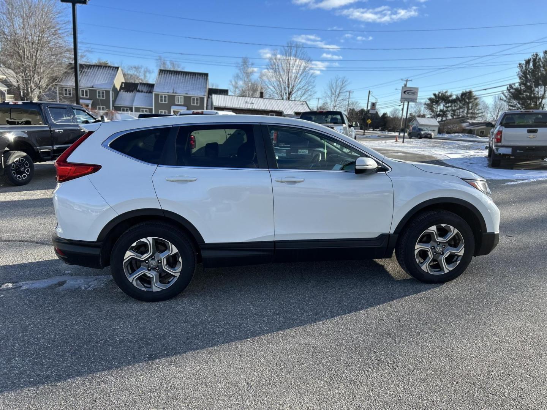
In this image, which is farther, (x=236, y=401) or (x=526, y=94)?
(x=526, y=94)

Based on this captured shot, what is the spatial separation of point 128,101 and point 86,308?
6750cm

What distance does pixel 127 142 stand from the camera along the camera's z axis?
3529 mm

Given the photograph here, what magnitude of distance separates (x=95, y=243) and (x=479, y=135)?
80.8m

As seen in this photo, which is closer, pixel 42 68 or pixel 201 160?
pixel 201 160

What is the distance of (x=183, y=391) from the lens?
2410 mm

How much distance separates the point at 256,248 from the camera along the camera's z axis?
3.63m

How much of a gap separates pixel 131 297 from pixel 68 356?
0.95 metres

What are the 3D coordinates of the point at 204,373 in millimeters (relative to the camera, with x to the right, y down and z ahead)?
(-485, 1178, 2586)

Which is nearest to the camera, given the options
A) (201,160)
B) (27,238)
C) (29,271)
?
(201,160)

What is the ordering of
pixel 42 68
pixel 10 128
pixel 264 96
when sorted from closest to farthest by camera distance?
1. pixel 10 128
2. pixel 42 68
3. pixel 264 96

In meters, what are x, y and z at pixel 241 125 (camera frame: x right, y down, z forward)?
(-0.32, -0.79, 3.70)

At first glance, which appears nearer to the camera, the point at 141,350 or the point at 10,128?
the point at 141,350

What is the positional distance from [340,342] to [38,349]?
2.32 metres

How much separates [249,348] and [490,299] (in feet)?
8.15

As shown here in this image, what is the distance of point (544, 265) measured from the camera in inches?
179

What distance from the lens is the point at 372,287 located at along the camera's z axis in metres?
3.91

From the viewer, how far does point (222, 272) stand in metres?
4.34

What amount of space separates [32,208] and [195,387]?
6088 mm

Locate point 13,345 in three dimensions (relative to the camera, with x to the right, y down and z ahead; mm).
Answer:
(-2000, 1084, 2848)

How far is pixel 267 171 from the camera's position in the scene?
3594 mm

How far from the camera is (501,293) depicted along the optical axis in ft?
12.5

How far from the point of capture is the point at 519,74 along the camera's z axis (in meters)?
54.3
